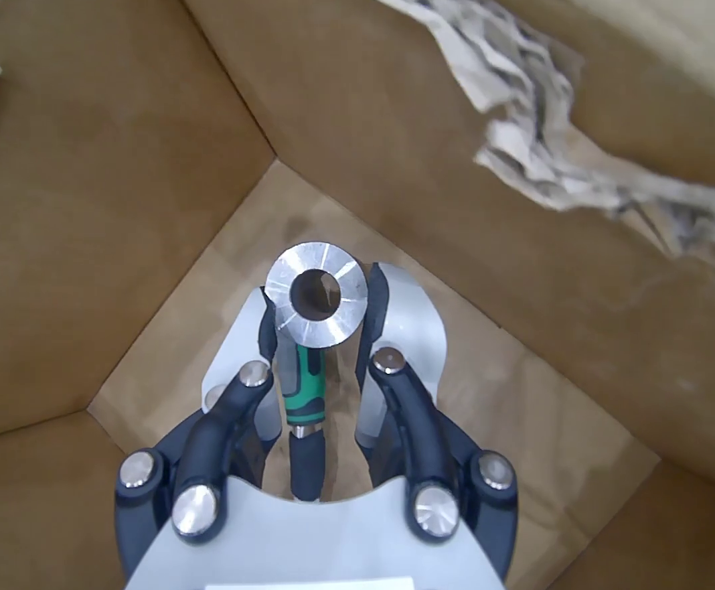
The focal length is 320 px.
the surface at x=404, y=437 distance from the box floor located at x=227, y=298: 165 millimeters.
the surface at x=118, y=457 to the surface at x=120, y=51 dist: 231 millimeters.
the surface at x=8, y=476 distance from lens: 143 millimeters.
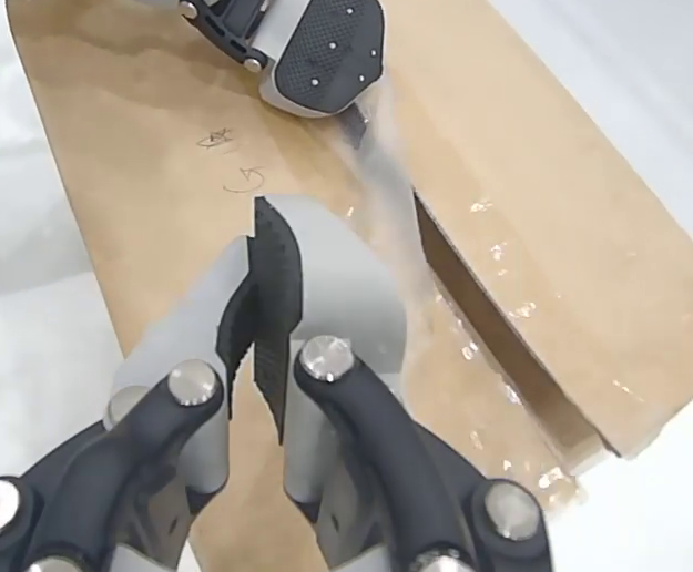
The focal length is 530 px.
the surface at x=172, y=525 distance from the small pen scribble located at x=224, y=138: 170 millimeters.
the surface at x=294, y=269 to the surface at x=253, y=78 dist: 163 millimeters.
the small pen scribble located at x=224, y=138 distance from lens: 220 millimeters.
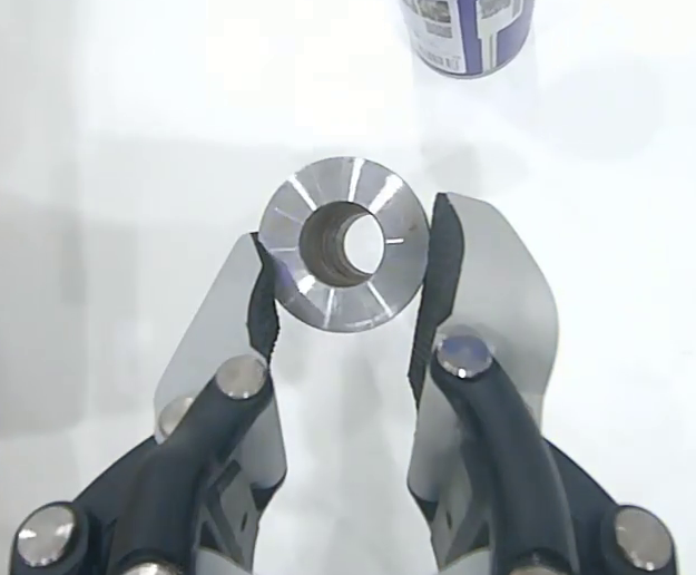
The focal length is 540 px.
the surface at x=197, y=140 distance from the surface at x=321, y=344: 100 millimeters.
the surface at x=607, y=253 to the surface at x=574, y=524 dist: 134 millimeters.
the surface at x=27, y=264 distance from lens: 253 millimeters.
